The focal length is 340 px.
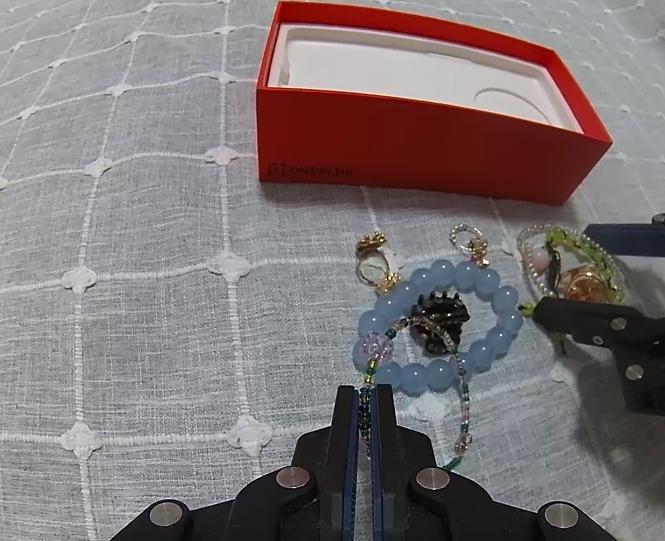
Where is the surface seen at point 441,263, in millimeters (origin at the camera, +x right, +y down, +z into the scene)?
(49, -3, 179)

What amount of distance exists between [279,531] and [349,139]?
0.513 feet

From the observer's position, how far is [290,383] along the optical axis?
14.8 centimetres

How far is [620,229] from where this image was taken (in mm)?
176

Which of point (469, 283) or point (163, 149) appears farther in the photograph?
point (163, 149)

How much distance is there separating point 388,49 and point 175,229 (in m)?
0.154

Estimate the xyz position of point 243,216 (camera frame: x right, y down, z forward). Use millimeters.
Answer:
(-42, -25, 183)

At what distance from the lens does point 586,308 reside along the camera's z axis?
0.488ft

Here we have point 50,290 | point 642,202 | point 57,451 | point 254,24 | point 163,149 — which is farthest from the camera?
point 254,24

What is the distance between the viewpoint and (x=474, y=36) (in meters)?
0.206

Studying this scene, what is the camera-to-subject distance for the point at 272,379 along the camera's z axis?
14.8 cm

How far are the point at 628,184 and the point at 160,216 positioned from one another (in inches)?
12.01

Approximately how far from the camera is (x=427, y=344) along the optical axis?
162mm

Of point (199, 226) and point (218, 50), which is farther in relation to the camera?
point (218, 50)

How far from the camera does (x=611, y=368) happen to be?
0.526ft

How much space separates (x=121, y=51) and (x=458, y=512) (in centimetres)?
33.9

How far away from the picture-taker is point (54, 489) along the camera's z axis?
0.373ft

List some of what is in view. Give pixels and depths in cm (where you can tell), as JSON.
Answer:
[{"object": "thin multicolored seed-bead bracelet", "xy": [461, 406]}, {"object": "bedspread", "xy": [94, 189], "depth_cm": 18.2}, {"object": "open red box", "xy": [414, 151], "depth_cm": 18.2}, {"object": "blue bead bracelet", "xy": [501, 321]}, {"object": "small beaded ring", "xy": [470, 244]}]
